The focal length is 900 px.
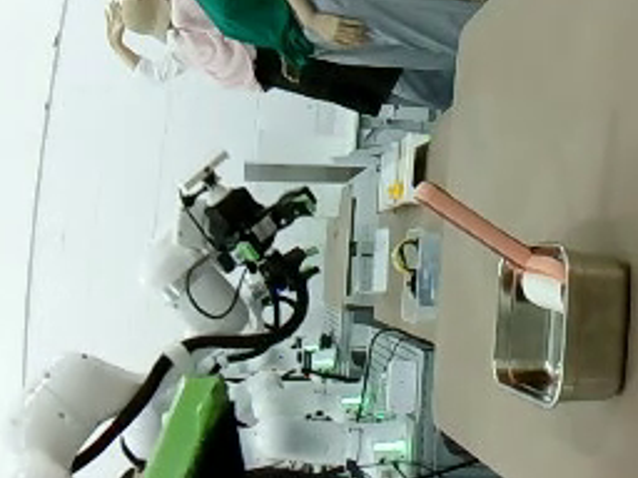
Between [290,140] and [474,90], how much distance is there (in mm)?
3296

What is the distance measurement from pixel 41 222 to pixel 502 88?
3.696 meters

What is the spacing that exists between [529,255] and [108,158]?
12.803 feet

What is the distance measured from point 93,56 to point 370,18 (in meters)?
2.071

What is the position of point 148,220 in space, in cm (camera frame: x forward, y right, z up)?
(442.6, -84.5, 8.2)

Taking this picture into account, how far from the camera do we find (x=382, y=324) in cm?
303.9

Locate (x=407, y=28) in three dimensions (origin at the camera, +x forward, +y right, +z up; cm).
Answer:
(278.2, 26.9, 65.9)

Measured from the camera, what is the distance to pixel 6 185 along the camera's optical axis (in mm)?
4358

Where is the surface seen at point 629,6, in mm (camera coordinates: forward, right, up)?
(697, 253, 192)

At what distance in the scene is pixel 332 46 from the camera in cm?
281.0

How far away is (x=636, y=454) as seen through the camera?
623 mm

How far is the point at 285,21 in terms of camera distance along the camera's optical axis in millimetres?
2809

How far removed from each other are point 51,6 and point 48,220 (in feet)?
3.452

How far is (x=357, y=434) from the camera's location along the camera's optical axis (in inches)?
91.15

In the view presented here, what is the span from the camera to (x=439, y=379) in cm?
126.0

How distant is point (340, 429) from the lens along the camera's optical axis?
2322 millimetres

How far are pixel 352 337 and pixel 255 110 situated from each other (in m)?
1.210

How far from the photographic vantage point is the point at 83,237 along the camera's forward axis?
440.5 centimetres
